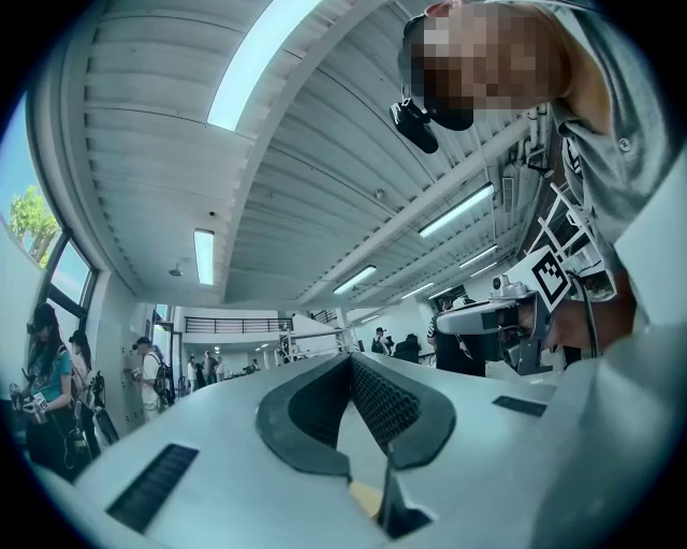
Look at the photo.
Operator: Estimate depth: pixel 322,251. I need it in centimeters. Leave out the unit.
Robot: 261.6
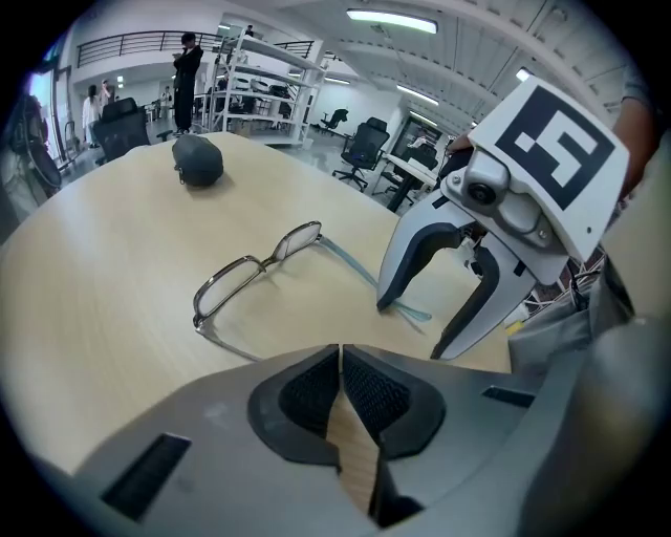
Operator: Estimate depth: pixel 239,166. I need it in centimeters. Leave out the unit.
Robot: 24.8
